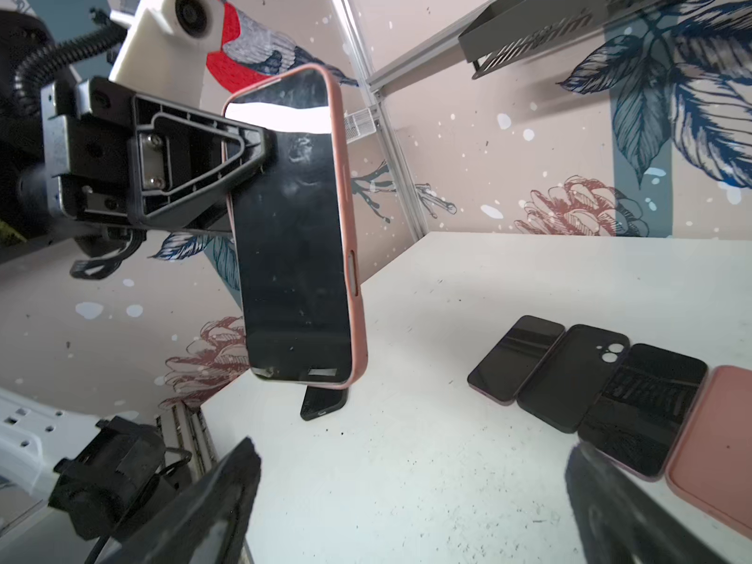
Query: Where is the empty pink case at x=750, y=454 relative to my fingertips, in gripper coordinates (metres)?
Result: Move the gripper 0.283 metres to the right, 0.155 metres down and 0.109 metres forward.
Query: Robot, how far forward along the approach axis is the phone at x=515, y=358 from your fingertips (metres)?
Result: Something like 0.275 metres.
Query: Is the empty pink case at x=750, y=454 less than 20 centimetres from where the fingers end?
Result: No
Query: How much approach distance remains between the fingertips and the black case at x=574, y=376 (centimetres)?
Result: Around 22.5 centimetres forward.
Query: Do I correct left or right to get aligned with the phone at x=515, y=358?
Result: I'm going with right.
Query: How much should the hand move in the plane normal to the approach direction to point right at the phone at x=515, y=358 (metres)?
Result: The alignment correction needed for the phone at x=515, y=358 in the gripper frame is 0.142 metres to the right and 0.200 metres down.
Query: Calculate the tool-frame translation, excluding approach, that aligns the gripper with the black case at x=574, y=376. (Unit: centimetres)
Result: The sideways and vertical offset from the gripper's axis to the black case at x=574, y=376 is 19.5 centimetres to the right and 18.3 centimetres down.
